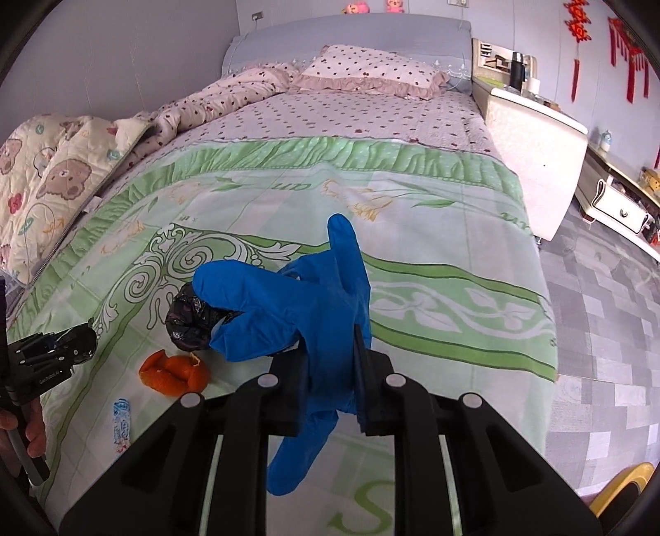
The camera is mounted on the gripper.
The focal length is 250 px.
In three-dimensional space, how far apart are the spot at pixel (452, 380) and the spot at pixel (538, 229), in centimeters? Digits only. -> 110.0
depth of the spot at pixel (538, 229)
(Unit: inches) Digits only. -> 33.1
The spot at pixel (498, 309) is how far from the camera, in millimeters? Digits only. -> 196
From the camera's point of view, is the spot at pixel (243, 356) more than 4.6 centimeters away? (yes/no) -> yes
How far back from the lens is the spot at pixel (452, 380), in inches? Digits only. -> 6.5
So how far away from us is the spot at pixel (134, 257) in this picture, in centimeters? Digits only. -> 32.5
